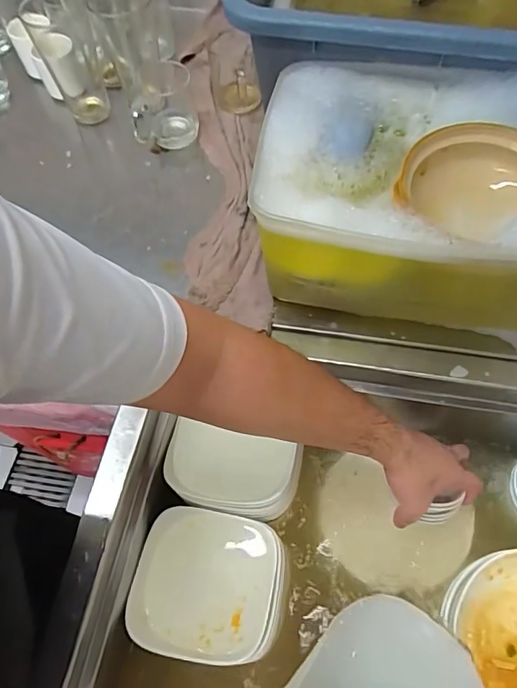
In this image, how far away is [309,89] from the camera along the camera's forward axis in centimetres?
53.0

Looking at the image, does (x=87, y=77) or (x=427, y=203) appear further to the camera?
(x=87, y=77)

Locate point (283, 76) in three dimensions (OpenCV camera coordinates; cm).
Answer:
(3.0, -29.6, 55.2)

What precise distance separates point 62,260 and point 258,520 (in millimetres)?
398

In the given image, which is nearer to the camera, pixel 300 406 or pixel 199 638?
pixel 300 406

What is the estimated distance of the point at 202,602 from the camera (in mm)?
513

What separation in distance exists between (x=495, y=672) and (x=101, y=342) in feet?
1.78

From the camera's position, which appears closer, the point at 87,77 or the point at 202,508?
the point at 202,508

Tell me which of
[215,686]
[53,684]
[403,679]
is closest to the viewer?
[403,679]

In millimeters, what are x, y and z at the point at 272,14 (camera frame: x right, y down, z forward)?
(17, -342, 522)

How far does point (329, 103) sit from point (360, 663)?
1.805ft

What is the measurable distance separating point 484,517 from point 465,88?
0.51 meters

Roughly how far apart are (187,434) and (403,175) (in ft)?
1.16

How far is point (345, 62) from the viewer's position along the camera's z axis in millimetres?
557

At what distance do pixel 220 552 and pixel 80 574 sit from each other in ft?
0.52

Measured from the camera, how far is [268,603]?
0.52 metres

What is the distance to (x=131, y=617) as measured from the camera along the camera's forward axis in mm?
485

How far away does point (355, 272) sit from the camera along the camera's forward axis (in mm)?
488

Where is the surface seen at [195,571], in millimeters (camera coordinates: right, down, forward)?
(-71, 261, 525)

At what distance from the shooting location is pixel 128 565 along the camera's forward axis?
0.51 m

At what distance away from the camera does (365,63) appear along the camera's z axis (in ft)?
1.81

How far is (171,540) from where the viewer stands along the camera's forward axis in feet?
1.74

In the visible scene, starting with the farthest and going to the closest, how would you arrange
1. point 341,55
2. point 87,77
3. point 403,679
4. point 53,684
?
point 87,77 > point 341,55 > point 53,684 > point 403,679
